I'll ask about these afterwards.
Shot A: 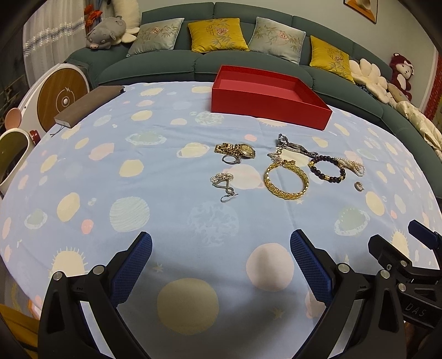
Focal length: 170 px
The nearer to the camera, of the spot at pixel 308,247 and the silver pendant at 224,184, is the spot at pixel 308,247.
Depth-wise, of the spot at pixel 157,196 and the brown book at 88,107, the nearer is the spot at pixel 157,196.
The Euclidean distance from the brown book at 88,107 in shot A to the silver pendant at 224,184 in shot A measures 16.8 inches.
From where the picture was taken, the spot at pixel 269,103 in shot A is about 10.9 inches away.
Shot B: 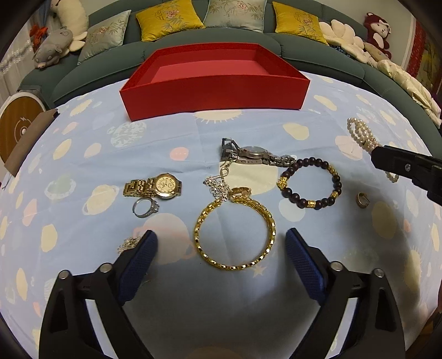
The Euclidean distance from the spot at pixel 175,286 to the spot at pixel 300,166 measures 5.9 inches.
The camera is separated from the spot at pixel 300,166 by 6.1 inches.
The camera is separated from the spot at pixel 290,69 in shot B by 8.2 inches.
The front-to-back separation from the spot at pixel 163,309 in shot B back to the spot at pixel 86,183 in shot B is 2.1 inches.
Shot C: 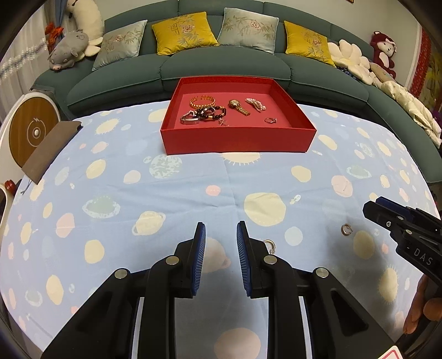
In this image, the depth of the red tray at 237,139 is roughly 9.6 inches.
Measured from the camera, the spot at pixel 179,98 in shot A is 13.6 inches away.
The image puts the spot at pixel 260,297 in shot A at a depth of 4.8 inches.
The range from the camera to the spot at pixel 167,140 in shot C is 9.2 inches.
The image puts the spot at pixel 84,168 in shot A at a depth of 7.8 inches.
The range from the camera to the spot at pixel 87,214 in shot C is 7.5 inches.
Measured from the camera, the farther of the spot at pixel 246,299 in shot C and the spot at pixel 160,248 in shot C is the spot at pixel 160,248 in shot C.
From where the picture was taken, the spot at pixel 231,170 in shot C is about 9.6 inches away.
